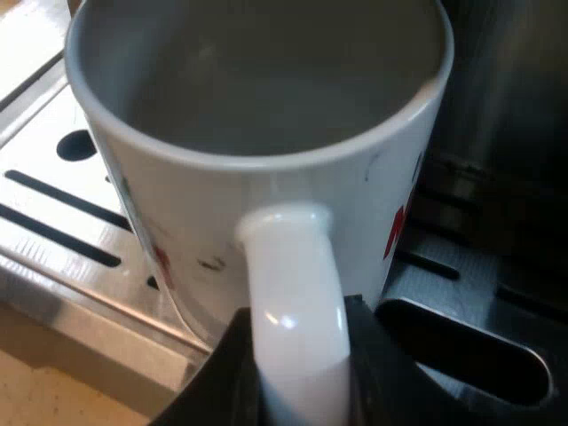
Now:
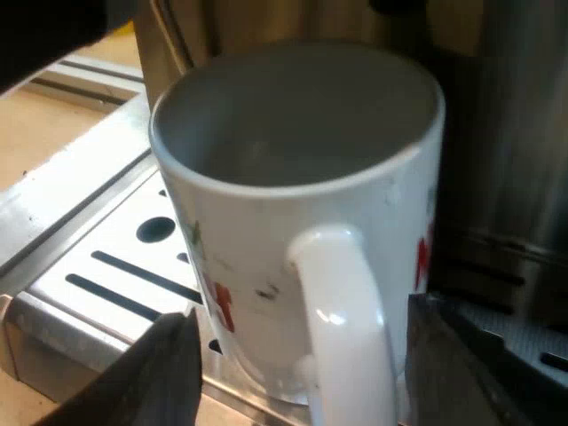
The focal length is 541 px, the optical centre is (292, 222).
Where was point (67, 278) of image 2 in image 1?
out of view
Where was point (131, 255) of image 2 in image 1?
[52, 175]
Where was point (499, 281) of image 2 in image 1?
[458, 210]
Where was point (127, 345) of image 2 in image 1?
[53, 282]
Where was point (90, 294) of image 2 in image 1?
[6, 221]
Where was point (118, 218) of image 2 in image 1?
[35, 131]
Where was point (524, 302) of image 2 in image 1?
[482, 232]
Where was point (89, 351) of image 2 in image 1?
[8, 288]
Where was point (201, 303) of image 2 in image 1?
[137, 233]
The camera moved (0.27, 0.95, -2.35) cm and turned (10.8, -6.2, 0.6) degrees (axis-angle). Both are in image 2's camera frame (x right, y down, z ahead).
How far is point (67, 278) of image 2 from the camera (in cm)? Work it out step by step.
In image 1: out of view, so can't triangulate
Estimated depth ≈ 24.8 cm
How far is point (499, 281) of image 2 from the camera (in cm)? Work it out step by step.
In image 1: (458, 210)
Lens distortion: small
Corrected for the turn = (458, 210) rotated by (-10.8, 6.2, -0.6) degrees = (528, 312)
Disparity in y = 312 − 281 = 31 px
Pixels from centre = 312 − 222 = 90 px
Depth = (focal length × move down − pixels from centre × move ahead) ÷ disparity = (541 × 0.95 − 90 × (-2.35)) ÷ 31 = (513.95 − (-211.5)) ÷ 31 = 725.45 ÷ 31 = 23.4 cm
